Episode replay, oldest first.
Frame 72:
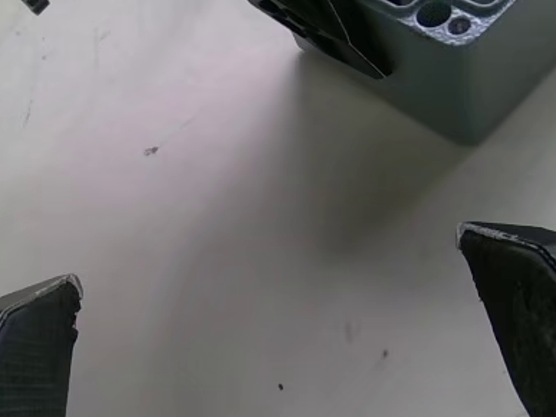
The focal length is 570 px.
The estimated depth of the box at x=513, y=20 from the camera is 13 cm.
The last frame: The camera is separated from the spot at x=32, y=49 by 26 cm.
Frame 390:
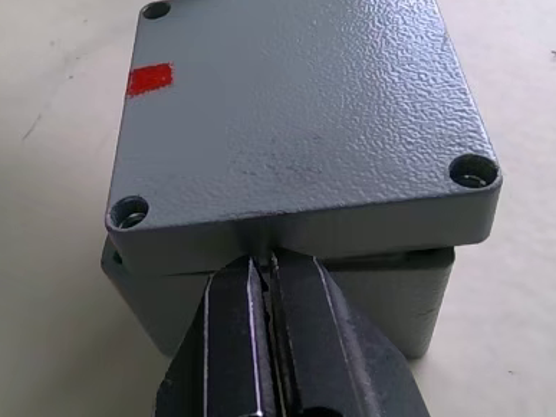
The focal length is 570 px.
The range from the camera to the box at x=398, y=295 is 12 cm.
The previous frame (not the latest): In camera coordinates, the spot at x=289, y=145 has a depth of 18 cm.
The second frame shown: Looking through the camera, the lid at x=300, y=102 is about 11 cm away.
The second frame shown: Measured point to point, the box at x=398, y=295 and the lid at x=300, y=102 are 4 cm apart.
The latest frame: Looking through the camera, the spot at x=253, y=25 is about 13 cm away.
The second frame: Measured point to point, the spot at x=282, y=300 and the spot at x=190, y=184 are 3 cm apart.
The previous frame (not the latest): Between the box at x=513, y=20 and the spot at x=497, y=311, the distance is 7 cm.
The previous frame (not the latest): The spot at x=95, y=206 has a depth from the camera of 20 cm.
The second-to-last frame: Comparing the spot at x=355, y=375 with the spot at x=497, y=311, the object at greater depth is the spot at x=355, y=375.
